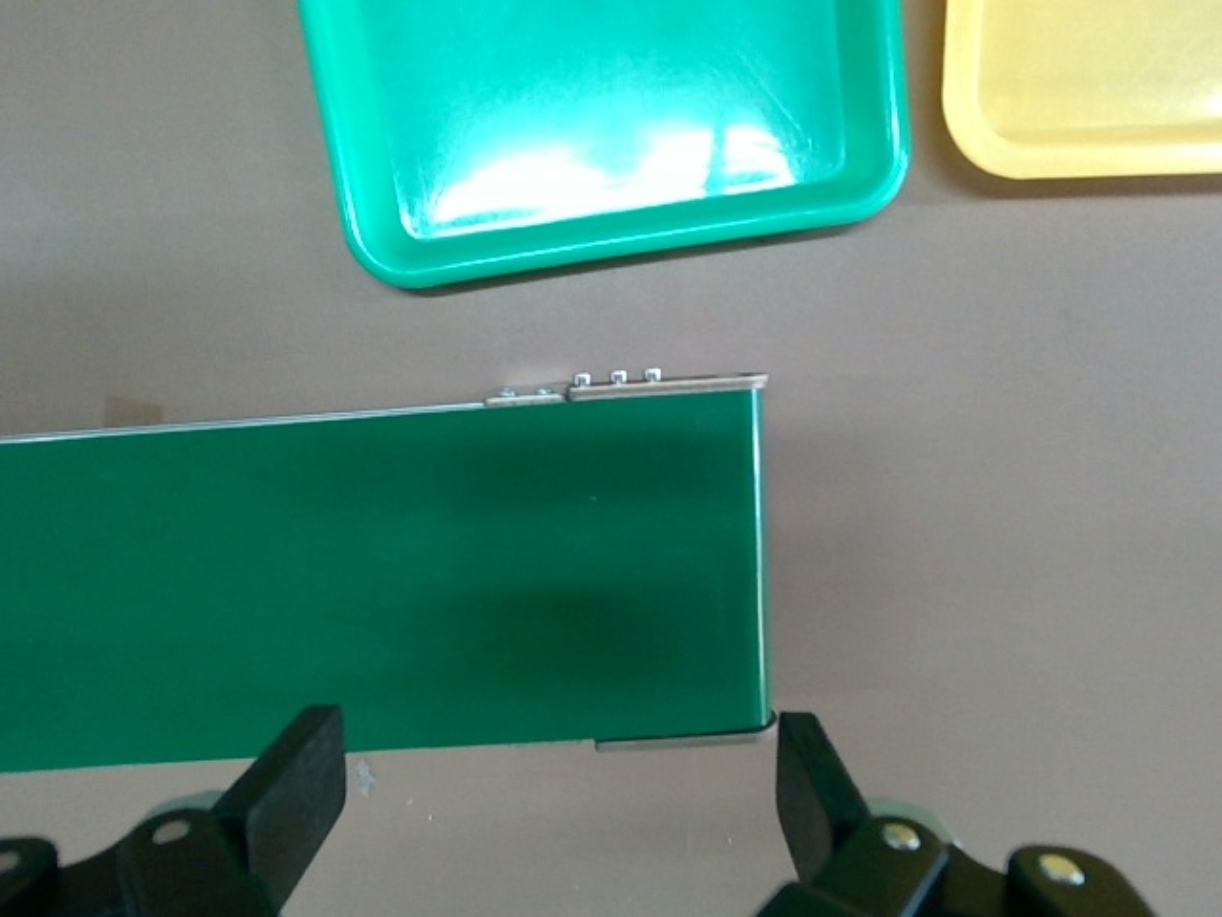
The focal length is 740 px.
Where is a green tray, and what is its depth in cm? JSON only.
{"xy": [510, 134], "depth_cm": 34.2}
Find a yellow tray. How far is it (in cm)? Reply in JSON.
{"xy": [1058, 86], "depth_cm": 33.4}
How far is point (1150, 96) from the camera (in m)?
0.34
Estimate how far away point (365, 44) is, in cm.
33.5
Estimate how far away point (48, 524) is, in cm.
30.6
